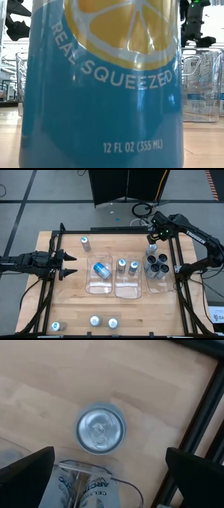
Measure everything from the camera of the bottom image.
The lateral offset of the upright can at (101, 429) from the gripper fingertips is 6 mm to the left.
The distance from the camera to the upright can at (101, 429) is 169 mm.
